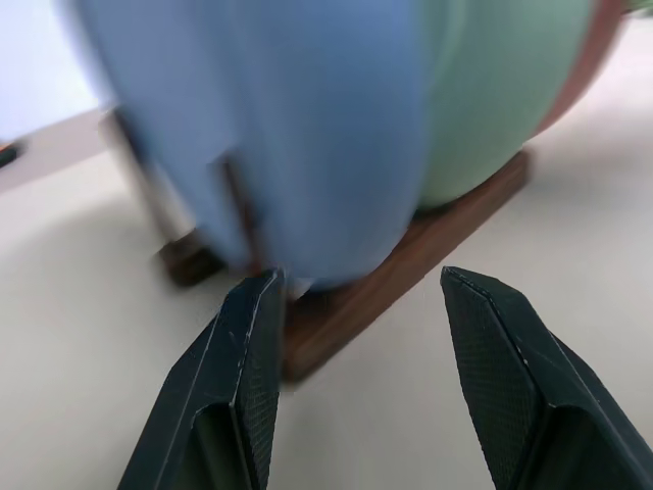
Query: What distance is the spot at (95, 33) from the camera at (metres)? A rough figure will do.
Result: 0.17 metres
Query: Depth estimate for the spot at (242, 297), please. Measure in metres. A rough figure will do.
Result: 0.08 metres
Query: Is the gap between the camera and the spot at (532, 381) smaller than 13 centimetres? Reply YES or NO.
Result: YES
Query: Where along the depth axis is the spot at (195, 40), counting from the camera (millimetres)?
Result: 102 millimetres
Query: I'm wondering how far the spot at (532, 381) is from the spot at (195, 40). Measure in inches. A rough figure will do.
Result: 4 inches
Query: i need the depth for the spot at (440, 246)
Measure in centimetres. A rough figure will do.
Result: 20 centimetres
